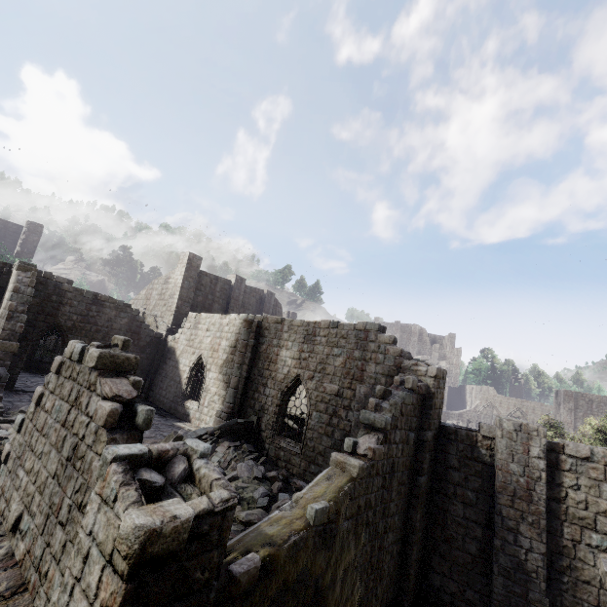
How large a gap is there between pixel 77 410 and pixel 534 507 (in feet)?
41.7

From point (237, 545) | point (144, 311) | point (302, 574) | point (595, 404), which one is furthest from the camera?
point (595, 404)

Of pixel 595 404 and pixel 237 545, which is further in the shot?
pixel 595 404

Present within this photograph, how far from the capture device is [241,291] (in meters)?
29.4

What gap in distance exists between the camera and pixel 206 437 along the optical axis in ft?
44.6

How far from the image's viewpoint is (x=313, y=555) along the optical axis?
6307mm

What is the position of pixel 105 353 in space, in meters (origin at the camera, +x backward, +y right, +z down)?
(-5.97, -3.79, 0.97)

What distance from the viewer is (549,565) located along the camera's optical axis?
30.8ft

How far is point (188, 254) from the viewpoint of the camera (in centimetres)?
2514

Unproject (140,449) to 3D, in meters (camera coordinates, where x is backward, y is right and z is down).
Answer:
(-4.32, -2.26, 2.04)

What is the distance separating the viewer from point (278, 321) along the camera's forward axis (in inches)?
659

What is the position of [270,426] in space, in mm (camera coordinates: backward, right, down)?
(-15152, -1611, 6017)

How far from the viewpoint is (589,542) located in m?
9.18

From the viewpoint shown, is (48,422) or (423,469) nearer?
(48,422)

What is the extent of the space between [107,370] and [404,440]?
858cm

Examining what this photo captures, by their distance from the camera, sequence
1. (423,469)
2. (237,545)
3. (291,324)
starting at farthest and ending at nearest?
(291,324) > (423,469) > (237,545)

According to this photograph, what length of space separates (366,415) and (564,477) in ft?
22.1

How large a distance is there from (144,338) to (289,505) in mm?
19628

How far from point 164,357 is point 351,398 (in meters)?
16.0

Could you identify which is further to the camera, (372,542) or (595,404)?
(595,404)

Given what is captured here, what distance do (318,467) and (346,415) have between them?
2479 mm

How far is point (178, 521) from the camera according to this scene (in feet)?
11.6

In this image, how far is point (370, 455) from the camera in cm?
834
